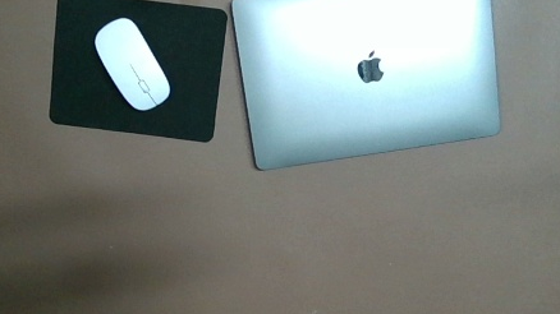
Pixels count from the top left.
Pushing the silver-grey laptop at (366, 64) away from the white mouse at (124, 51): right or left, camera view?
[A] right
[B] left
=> [A]
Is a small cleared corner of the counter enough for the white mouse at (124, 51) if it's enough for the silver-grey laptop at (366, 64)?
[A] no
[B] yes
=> [B]
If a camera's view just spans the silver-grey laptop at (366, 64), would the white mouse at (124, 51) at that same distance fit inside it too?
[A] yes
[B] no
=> [A]
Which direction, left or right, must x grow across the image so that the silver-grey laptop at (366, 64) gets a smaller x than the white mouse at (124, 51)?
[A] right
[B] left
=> [B]
